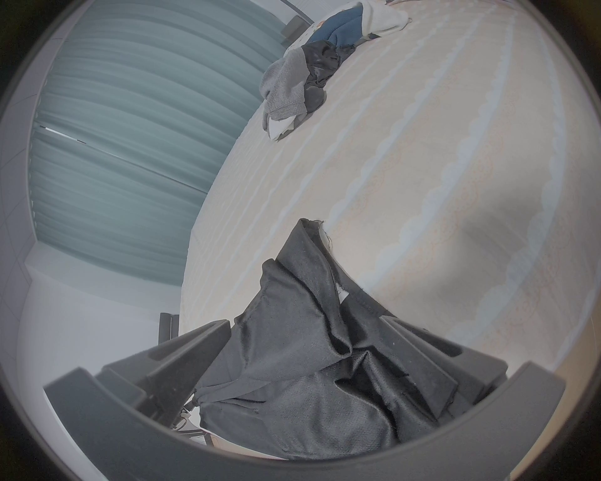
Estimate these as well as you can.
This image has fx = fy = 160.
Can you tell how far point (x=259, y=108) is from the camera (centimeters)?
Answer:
83.7 cm.
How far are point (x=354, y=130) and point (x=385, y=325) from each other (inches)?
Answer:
8.6 in.
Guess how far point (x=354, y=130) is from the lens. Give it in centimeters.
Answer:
18.1 cm.
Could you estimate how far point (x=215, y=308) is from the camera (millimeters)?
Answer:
352 mm.
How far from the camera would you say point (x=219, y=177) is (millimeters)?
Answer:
942 mm.
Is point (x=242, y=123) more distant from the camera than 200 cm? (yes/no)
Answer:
No.
